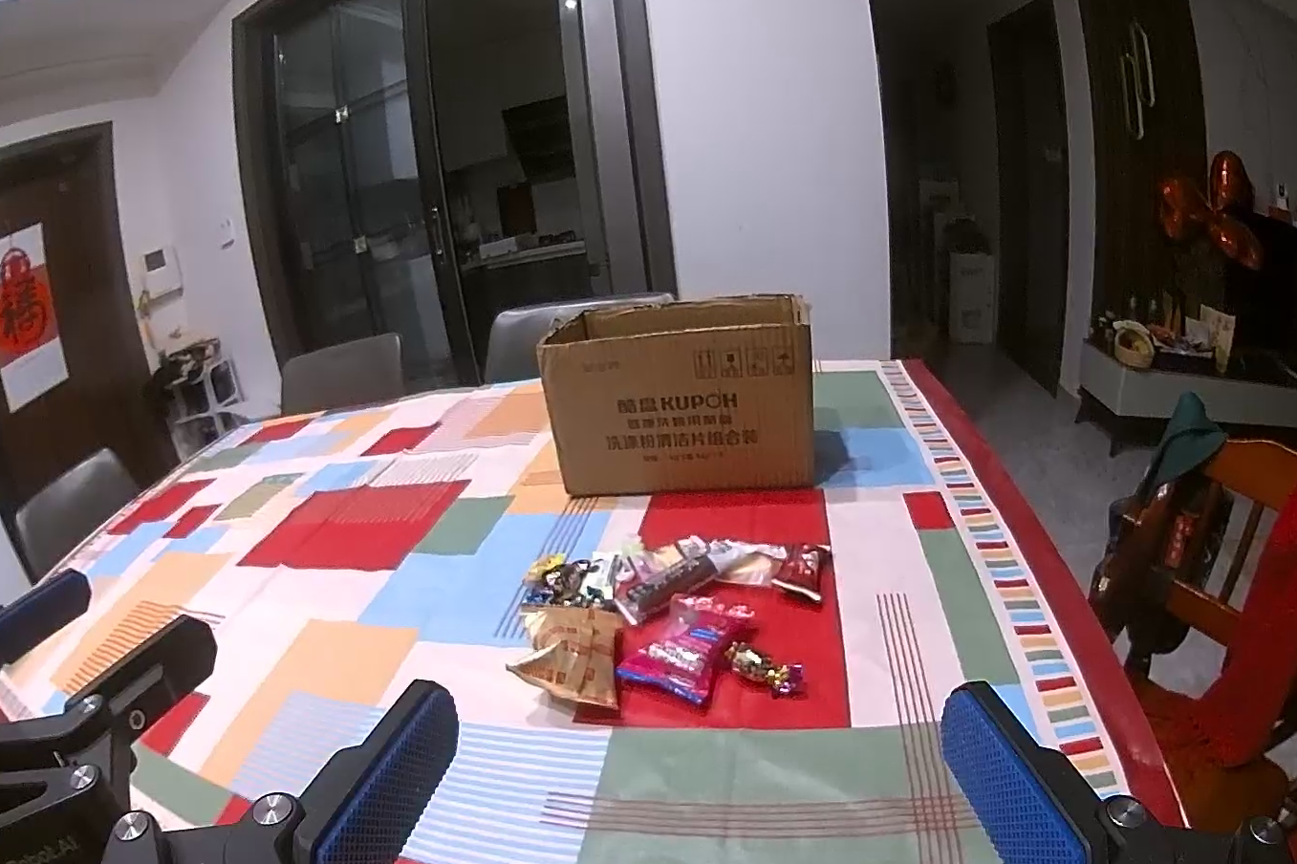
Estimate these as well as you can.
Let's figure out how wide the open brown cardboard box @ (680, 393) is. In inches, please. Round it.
About 9 in across.
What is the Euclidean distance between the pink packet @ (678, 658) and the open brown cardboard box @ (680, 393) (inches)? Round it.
Estimated: 9 in.
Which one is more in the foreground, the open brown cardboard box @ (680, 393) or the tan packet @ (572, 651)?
The nearer one is the tan packet.
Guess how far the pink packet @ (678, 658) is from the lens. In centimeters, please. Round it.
Roughly 33 cm from the viewpoint.
